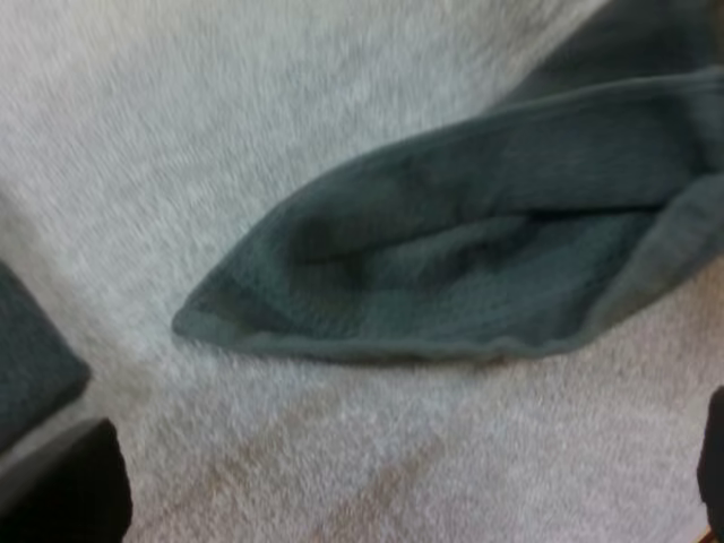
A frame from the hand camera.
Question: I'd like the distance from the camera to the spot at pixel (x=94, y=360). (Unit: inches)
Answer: Close to 10.6 in.

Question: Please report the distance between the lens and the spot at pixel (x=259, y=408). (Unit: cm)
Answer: Around 26.3 cm.

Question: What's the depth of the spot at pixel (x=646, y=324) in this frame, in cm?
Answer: 27.7 cm or so.

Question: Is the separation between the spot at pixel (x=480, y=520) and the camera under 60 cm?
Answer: yes

